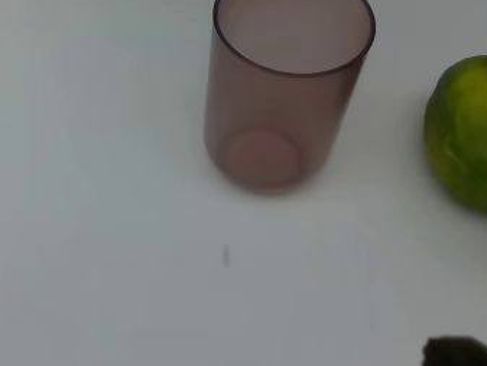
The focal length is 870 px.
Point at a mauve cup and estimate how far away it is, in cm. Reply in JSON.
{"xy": [294, 32], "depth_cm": 39.4}
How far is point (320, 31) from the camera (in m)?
0.391
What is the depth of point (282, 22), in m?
0.394
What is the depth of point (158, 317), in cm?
39.7
